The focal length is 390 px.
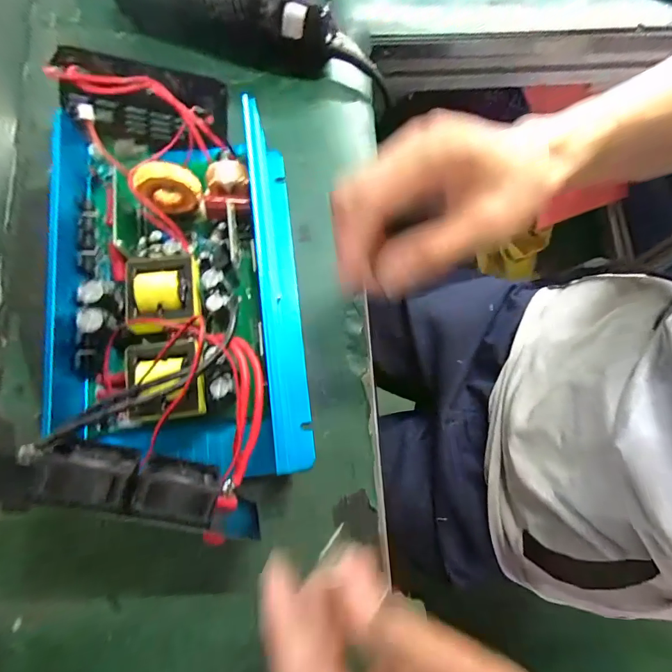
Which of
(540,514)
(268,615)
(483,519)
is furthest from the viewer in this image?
(483,519)

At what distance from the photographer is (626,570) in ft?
0.889

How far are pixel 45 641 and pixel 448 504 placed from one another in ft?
1.174

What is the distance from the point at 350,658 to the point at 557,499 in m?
0.256

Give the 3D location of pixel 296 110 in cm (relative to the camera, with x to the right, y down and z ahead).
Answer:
(-3.5, -19.5, 36.4)

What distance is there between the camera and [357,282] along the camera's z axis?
0.212 metres

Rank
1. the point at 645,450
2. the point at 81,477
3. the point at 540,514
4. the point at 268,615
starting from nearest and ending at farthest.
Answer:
the point at 268,615, the point at 81,477, the point at 645,450, the point at 540,514

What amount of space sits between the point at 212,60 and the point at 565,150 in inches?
12.31

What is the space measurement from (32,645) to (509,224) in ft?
1.226

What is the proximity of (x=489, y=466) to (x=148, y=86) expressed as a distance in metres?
0.430

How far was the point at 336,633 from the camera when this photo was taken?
153 millimetres

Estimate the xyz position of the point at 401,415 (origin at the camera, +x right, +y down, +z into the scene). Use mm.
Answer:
(88, 109, 515)

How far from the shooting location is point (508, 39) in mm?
404

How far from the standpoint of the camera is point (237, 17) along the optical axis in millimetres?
349

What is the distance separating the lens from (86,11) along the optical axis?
1.262ft

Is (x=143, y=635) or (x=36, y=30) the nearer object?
(x=143, y=635)

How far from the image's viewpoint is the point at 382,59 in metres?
0.409

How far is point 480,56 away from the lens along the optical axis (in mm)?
416

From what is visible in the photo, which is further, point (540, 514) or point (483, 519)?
point (483, 519)

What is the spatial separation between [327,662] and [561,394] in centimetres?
29.9

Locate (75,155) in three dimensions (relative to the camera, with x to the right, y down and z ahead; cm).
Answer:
(-19.9, -13.5, 31.2)

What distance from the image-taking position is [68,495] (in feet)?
0.558

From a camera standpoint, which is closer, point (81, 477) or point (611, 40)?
point (81, 477)
